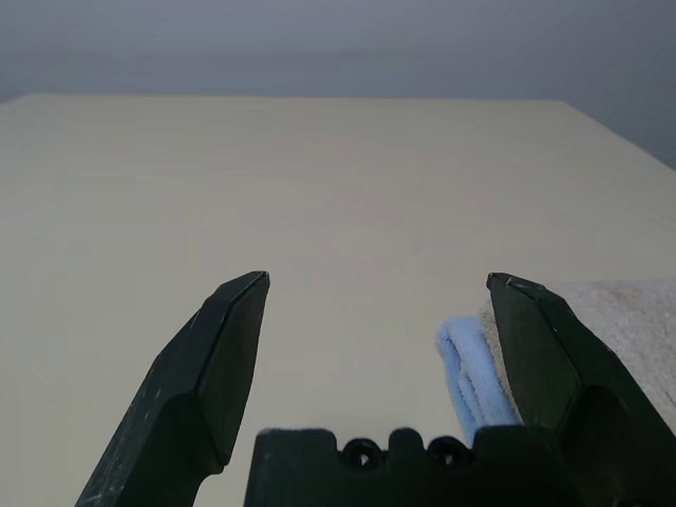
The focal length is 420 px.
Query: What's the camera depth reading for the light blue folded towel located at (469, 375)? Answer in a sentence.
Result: It's 208 mm away.
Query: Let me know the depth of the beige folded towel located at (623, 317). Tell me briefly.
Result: Roughly 175 mm.
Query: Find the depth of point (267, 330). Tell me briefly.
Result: Roughly 286 mm.
